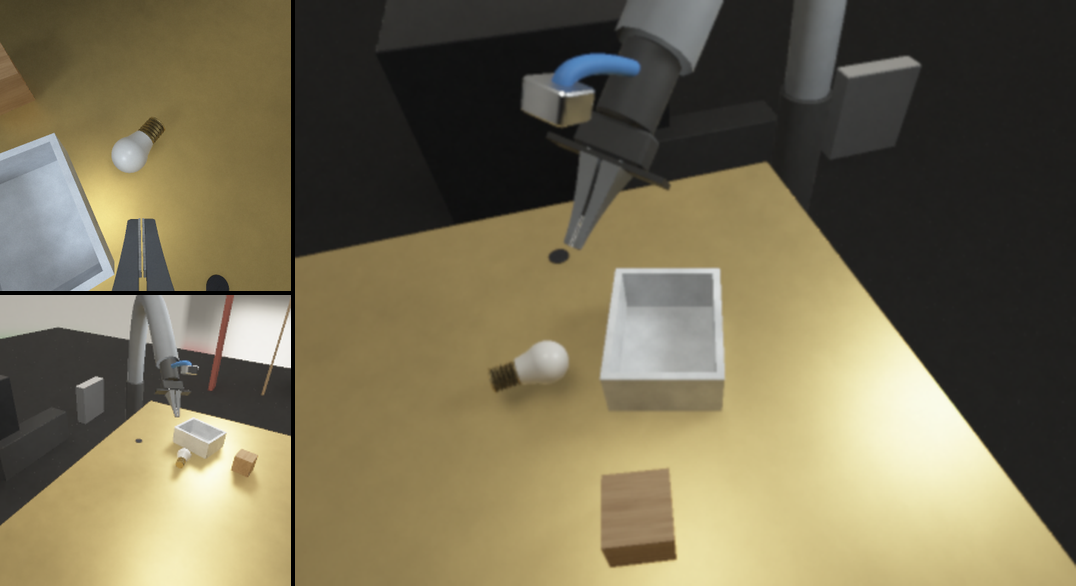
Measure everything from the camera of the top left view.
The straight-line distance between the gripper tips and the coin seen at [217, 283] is 16.3 centimetres.
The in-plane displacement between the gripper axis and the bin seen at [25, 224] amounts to 12.2 centimetres to the left and 7.5 centimetres down.
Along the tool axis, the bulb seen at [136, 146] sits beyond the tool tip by 10.6 centimetres.
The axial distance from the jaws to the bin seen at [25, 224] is 6.4 centimetres.
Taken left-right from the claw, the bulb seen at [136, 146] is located 0.3 centimetres to the left.
